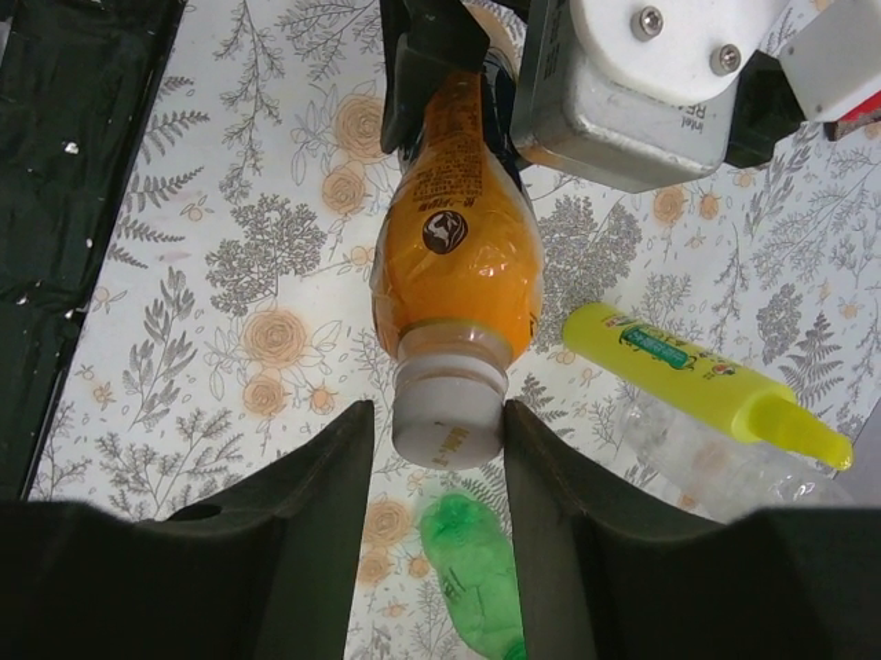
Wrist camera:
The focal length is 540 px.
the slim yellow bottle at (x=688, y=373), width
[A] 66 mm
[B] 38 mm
B
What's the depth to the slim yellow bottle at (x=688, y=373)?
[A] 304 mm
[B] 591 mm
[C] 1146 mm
A
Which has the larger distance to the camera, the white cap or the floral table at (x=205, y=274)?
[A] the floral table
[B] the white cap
A
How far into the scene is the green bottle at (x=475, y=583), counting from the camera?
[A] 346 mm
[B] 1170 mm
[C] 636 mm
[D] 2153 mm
A
